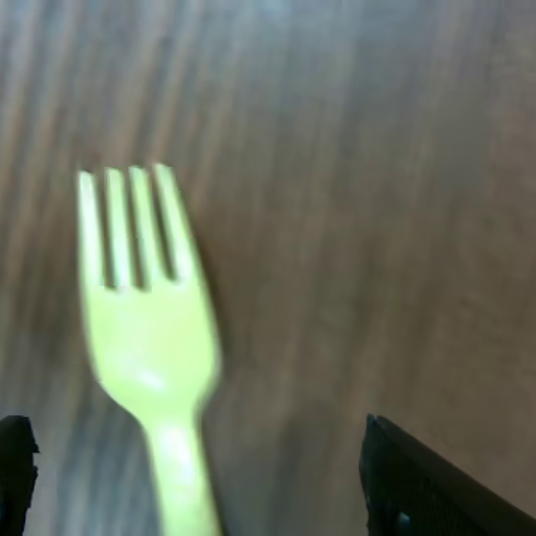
I need to move sideways to line up with the fork at 148,331, and the move is 0.4 inches left.
Aiming the end effector at the fork at 148,331 requires, in the camera image, a move up.
